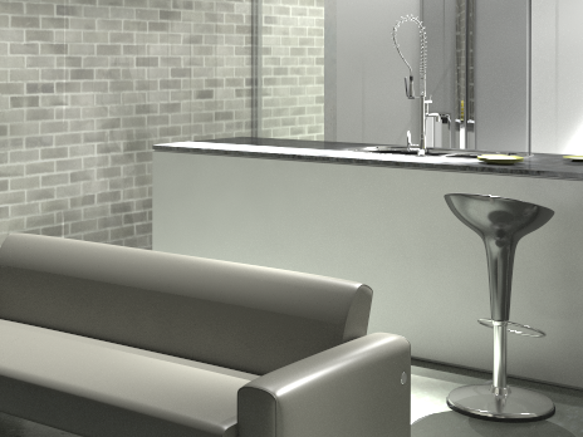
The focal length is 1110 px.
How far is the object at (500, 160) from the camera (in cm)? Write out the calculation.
Edge pixels: (478, 160), (522, 160)
True size: about 21.1 cm
Apparent size = 522 - 478 = 44 px
Depth = focal length * true size / apparent size = 1110 * 21.1 / 44 = 532.3 cm
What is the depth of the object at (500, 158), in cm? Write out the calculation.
Edge pixels: (477, 158), (523, 159)
True size: about 22.1 cm
Apparent size = sqrt((523 - 477)^2 + (159 - 158)^2) = 46 px
Depth = focal length * true size / apparent size = 1110 * 22.1 / 46 = 533.3 cm
